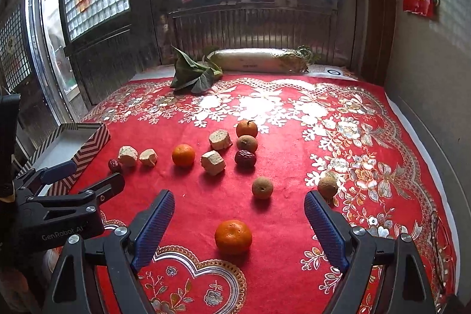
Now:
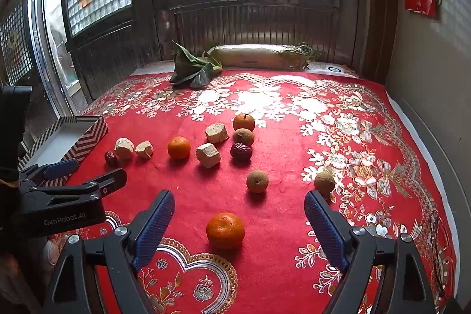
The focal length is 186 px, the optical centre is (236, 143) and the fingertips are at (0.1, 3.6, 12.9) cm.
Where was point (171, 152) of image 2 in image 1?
[176, 159]
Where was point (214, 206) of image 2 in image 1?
[220, 213]
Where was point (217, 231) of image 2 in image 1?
[225, 238]
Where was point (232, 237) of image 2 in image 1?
[240, 243]
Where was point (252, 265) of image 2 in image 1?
[260, 269]
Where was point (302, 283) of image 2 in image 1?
[308, 285]
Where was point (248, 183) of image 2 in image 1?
[253, 189]
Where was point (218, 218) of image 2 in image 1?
[226, 225]
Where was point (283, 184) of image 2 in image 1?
[287, 190]
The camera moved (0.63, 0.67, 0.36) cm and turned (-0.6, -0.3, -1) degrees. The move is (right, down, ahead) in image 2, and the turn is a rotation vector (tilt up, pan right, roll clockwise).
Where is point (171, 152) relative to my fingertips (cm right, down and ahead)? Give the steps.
In image 1: (176, 159)
Lens distortion: small
With the camera's turn undone = (176, 159) rotated by (0.6, 0.3, 1) degrees = (177, 156)
Parallax in x = 177 − 171 = 6 px, too small to triangulate
Depth ≈ 23.6 cm
Right of the camera ≈ -8.6 cm
Down from the camera ≈ 1.2 cm
Offset = (right, down, depth) − fingertips = (-8.6, 1.2, 23.6) − (0.1, 3.6, 12.9) = (-8.7, -2.4, 10.7) cm
Is that point where the fingertips would close? no
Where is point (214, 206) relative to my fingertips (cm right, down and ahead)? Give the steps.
In image 1: (220, 213)
Lens distortion: small
With the camera's turn undone = (220, 213) rotated by (0.6, 0.3, 1) degrees = (220, 210)
Parallax in x = 220 − 214 = 6 px, too small to triangulate
Depth ≈ 19.0 cm
Right of the camera ≈ -2.3 cm
Down from the camera ≈ 6.8 cm
Offset = (right, down, depth) − fingertips = (-2.3, 6.8, 19.0) − (0.1, 3.6, 12.9) = (-2.4, 3.2, 6.1) cm
Is that point where the fingertips would close? no
